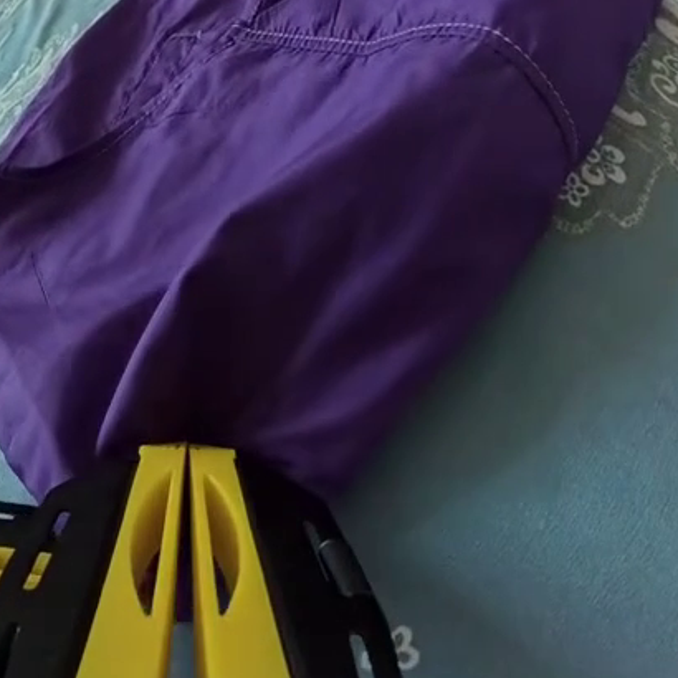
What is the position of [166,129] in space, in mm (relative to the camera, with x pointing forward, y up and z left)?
(218, 110, 79)

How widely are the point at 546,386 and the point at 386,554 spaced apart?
8.2 cm

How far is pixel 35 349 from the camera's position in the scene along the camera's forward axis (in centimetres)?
16.4

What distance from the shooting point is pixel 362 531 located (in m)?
0.15

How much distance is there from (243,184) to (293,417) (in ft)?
0.34

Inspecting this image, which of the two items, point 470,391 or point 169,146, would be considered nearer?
point 470,391

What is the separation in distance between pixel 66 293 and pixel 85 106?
134 millimetres

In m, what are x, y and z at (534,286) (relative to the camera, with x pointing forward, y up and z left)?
(0.177, 0.022, -0.075)

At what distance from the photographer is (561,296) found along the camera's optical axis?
17.5 cm

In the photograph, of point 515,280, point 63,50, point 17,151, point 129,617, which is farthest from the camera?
point 63,50

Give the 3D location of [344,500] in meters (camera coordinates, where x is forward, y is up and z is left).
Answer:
(0.159, -0.056, -0.004)

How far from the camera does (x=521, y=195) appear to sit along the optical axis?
162 millimetres

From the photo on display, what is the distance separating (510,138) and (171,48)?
7.90 inches

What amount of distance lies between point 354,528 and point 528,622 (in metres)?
0.07

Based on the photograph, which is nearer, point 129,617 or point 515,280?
point 129,617

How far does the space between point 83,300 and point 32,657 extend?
0.16m

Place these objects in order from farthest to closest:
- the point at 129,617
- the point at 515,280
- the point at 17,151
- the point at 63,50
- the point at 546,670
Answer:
the point at 63,50
the point at 17,151
the point at 515,280
the point at 546,670
the point at 129,617

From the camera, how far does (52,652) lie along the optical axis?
4.8 cm

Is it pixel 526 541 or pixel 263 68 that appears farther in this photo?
pixel 263 68

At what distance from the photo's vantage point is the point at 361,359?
14.3 cm

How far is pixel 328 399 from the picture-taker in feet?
0.46

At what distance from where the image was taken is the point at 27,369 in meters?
0.16

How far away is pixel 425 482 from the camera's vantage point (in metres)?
0.16
